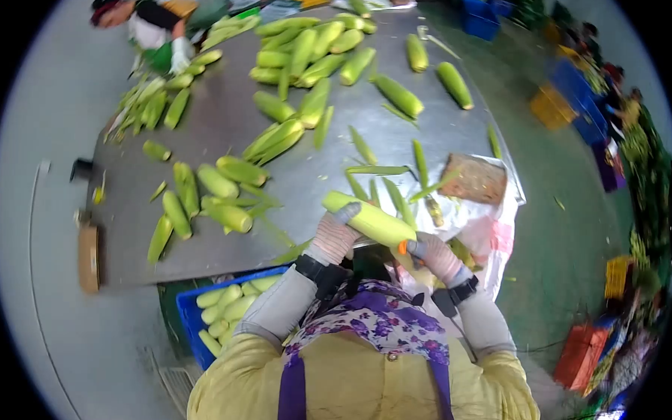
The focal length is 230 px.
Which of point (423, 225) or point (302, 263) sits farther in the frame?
point (423, 225)

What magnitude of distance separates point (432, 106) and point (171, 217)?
1.00 m

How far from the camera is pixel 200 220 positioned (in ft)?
2.31

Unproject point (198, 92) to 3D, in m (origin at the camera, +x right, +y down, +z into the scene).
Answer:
(-0.724, -0.619, 0.934)

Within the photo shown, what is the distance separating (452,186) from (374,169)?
23.2 cm

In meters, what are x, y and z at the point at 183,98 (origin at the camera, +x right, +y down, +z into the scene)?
(-0.702, -0.517, 0.790)

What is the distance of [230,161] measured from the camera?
0.68 meters

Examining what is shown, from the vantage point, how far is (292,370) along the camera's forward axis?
0.21 meters

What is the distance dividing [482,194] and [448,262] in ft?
0.97

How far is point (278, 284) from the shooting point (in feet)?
1.31

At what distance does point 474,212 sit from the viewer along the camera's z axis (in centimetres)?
58.9

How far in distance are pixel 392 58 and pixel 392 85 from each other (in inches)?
9.30

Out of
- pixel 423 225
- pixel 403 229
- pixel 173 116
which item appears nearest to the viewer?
pixel 403 229

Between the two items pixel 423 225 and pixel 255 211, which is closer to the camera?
pixel 423 225

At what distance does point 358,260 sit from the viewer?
1324 mm

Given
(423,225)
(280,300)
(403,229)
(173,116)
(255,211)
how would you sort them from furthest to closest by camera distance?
(173,116) → (255,211) → (423,225) → (403,229) → (280,300)

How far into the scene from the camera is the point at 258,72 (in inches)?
28.38

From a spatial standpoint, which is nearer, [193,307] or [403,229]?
[403,229]

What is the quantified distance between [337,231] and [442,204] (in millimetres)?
355

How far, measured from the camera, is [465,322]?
375 millimetres

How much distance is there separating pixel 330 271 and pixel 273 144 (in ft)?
1.45

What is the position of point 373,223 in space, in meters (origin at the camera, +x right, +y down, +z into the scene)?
(0.071, 0.026, 0.426)

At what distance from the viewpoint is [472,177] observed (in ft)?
1.84
